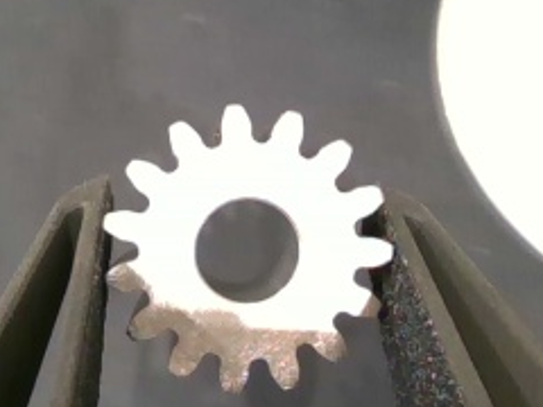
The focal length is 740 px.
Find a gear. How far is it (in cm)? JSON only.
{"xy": [238, 170], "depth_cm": 10.8}
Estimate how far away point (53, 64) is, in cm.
20.9
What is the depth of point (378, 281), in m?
0.11
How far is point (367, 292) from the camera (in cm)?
10.6
